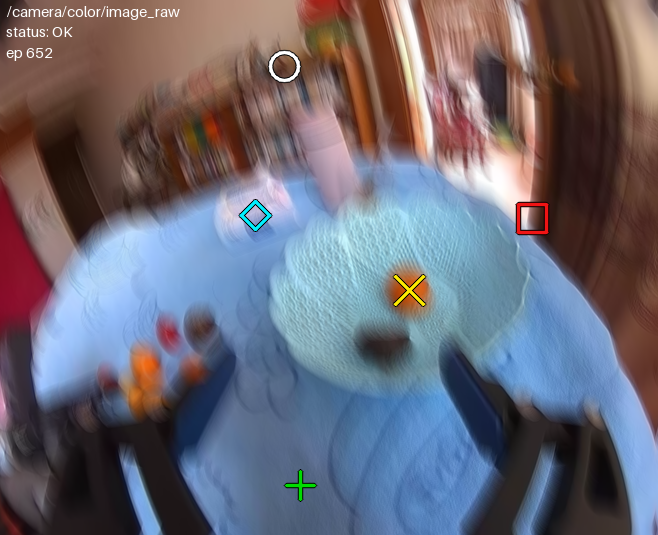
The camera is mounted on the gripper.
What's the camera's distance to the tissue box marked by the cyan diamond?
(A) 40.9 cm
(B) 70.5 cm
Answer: A
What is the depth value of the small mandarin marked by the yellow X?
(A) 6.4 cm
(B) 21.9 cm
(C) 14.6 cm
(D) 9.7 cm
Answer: B
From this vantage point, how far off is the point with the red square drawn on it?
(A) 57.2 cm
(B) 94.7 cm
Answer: A
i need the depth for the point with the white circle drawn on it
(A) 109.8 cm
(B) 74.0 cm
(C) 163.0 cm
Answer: A
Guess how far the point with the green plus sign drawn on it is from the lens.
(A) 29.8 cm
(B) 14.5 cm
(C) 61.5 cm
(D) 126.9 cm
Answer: B
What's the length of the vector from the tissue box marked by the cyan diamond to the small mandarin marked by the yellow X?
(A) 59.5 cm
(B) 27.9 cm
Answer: B
